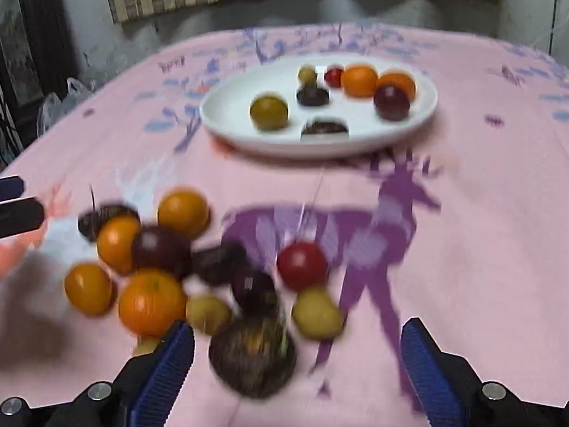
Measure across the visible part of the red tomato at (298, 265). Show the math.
Actual span ≈ 2.8 cm
Edges: (278, 272), (325, 257)
Apparent span = √((325 - 278)² + (272 - 257)²) = 49 px
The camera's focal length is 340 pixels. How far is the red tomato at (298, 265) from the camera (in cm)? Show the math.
Distance from the camera = focal length × actual span / apparent span = 340 × 2.8 / 49 = 19.4 cm
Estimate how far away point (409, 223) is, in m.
0.226
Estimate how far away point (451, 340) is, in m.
0.162
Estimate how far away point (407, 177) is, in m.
0.261
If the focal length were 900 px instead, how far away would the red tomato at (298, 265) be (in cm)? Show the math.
Distance from the camera = focal length × actual span / apparent span = 900 × 2.8 / 49 = 51.4 cm
